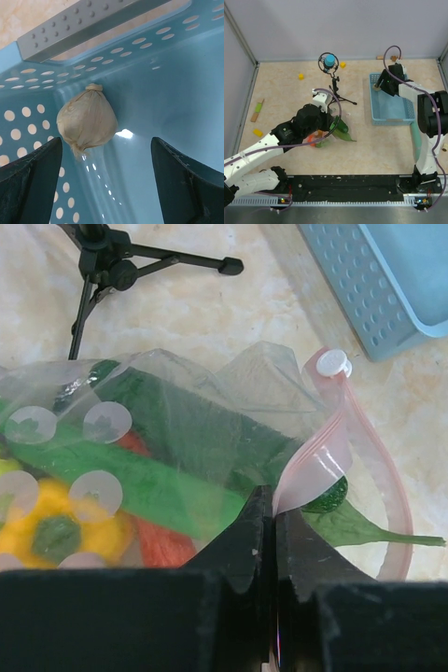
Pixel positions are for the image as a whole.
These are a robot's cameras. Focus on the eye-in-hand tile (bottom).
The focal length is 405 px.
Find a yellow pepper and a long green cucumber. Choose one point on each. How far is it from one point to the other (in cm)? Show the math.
Yellow pepper: at (57, 534), depth ≈ 20.1 cm
Long green cucumber: at (131, 473), depth ≈ 21.0 cm
Offset across the image ≈ 4.6 cm
Depth offset = 21.0 − 20.1 = 0.9 cm
Total distance = √(offset across the image² + depth offset²) = √(4.6² + 0.9²) = 4.7 cm
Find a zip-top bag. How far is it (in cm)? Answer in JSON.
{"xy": [57, 434], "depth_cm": 21.2}
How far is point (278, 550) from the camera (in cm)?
9.2
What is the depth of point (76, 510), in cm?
20.4
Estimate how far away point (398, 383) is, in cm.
38.4
